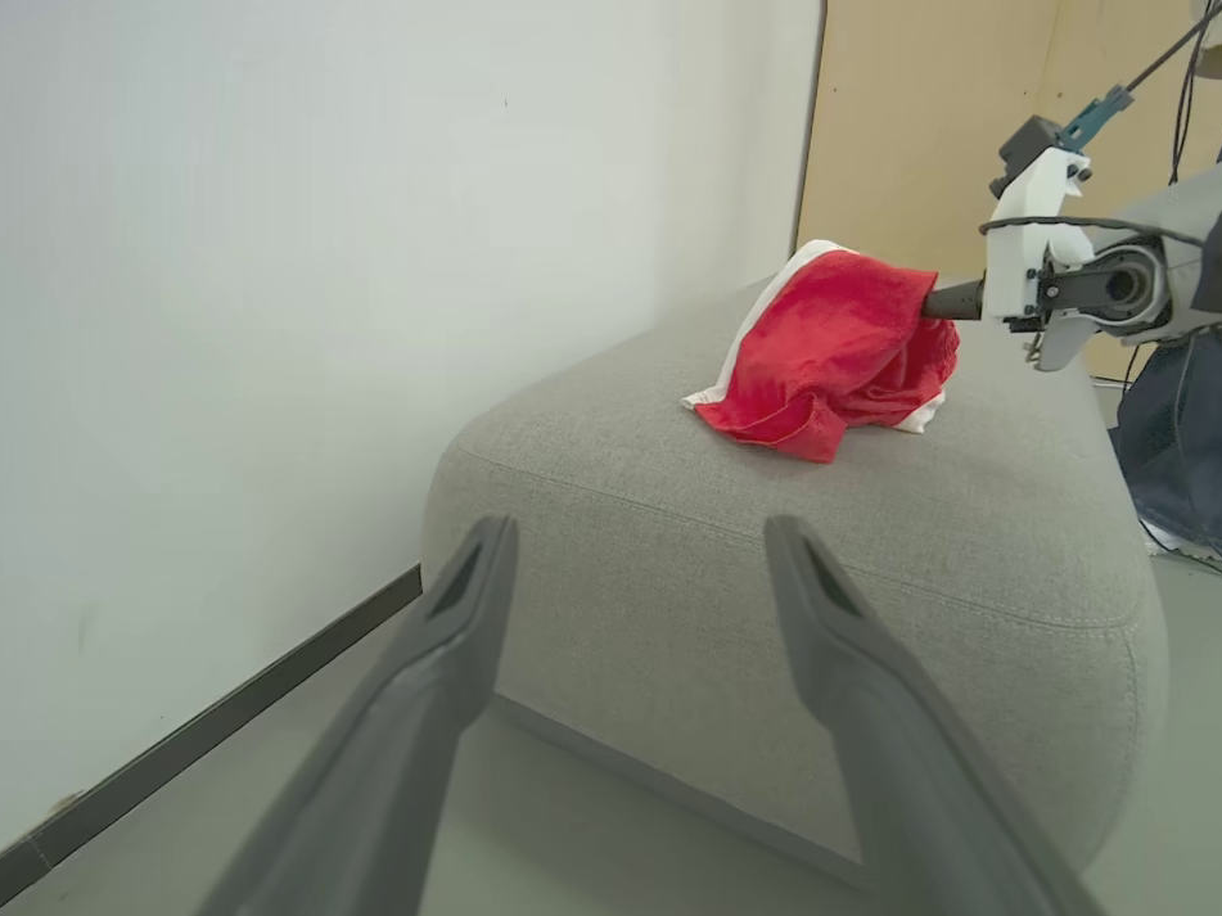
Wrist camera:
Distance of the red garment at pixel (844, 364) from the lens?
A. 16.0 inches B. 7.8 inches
A.
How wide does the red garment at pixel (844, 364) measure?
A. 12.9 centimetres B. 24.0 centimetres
A.
